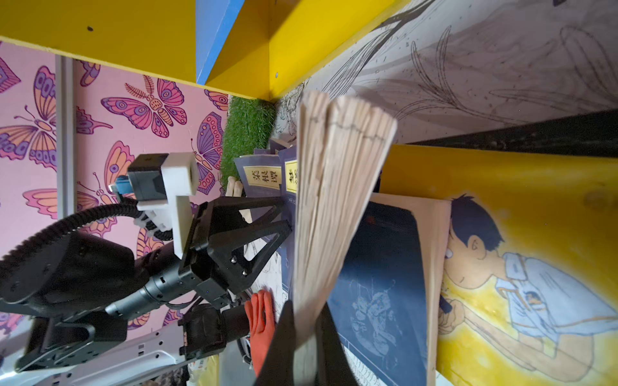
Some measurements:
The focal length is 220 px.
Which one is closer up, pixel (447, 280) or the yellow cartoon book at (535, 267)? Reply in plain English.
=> Of pixel (447, 280) and the yellow cartoon book at (535, 267), the camera is closer to the yellow cartoon book at (535, 267).
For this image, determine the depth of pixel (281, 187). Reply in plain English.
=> Looking through the camera, pixel (281, 187) is about 275 millimeters away.
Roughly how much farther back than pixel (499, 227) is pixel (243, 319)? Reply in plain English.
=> The difference in camera distance, pixel (243, 319) minus pixel (499, 227), is 365 millimeters.
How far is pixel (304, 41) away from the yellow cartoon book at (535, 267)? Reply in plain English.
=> A straight line from pixel (304, 41) to the yellow cartoon book at (535, 267) would be 352 millimeters long.
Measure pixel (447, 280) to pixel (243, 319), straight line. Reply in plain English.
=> Pixel (243, 319) lies at a distance from pixel (447, 280) of about 462 millimeters.
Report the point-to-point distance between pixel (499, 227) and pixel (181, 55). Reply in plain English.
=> The distance separating pixel (499, 227) and pixel (181, 55) is roughly 431 millimeters.
